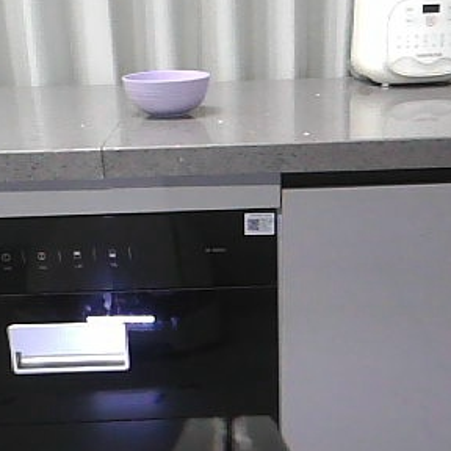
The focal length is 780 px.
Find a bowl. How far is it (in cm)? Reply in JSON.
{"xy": [163, 93], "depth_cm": 112.2}
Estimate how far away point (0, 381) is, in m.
1.102
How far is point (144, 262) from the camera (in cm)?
103.8
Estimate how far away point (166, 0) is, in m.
1.501
